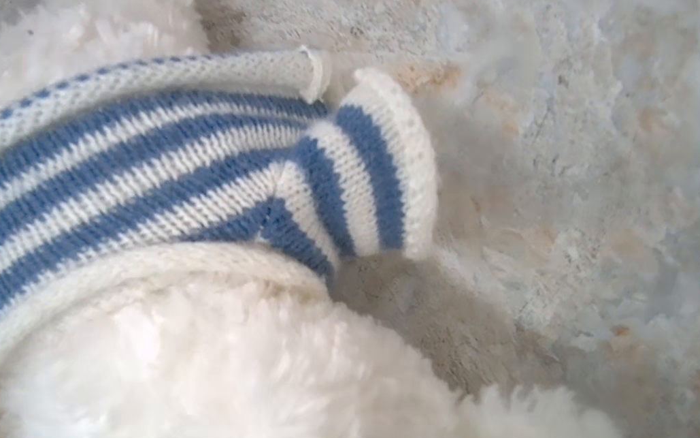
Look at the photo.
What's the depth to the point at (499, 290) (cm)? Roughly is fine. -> about 18 centimetres
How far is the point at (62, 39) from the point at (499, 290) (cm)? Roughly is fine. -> about 17 centimetres
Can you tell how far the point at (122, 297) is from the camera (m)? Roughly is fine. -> about 0.09 metres
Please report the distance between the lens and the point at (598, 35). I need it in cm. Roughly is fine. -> about 22 centimetres
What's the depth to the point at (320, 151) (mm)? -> about 121 millimetres
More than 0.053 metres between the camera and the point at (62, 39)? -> yes
